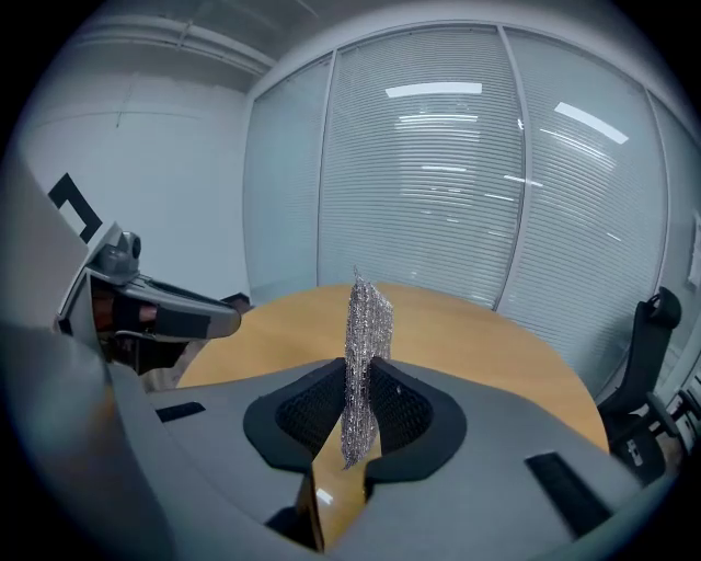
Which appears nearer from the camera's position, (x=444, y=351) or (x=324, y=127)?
(x=444, y=351)

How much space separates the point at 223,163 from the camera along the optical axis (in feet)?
3.63

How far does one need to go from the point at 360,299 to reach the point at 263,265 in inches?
60.99

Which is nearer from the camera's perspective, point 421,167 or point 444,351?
point 444,351

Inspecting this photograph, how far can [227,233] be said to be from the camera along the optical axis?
52.63 inches

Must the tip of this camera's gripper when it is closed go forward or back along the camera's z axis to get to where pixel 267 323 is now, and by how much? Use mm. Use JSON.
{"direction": "forward", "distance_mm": 295}

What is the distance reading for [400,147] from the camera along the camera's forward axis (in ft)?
2.10

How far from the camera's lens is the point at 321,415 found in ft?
0.23

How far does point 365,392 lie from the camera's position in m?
0.09

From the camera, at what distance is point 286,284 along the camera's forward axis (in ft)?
4.21

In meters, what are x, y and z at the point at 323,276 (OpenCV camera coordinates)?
(-0.215, -0.011, 1.064)

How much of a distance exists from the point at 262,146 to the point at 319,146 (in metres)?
0.69

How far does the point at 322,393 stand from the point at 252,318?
1.469 ft

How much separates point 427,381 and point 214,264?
189.2 cm

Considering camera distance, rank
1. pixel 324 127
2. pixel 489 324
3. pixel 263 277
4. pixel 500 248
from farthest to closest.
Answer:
pixel 263 277 → pixel 324 127 → pixel 500 248 → pixel 489 324

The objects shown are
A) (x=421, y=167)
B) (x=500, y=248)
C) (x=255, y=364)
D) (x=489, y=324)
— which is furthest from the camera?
(x=421, y=167)

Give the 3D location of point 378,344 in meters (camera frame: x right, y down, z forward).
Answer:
(0.015, 0.045, 0.108)

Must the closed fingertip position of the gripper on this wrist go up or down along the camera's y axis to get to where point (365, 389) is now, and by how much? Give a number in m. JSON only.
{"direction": "down", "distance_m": 0.019}

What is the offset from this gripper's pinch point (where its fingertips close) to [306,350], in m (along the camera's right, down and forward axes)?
(-0.103, 0.103, 0.227)

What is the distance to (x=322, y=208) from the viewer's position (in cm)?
93.3

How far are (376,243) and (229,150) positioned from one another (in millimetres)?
1690

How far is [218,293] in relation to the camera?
140.2 cm

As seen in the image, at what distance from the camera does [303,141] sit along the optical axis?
0.87 meters

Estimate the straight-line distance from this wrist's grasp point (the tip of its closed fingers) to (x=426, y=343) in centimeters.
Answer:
34.4

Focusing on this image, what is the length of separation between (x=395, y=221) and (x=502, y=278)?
1.787 feet

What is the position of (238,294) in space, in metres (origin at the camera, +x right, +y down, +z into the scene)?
(-1.301, 0.174, 1.583)

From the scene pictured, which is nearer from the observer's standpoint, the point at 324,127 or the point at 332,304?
the point at 332,304
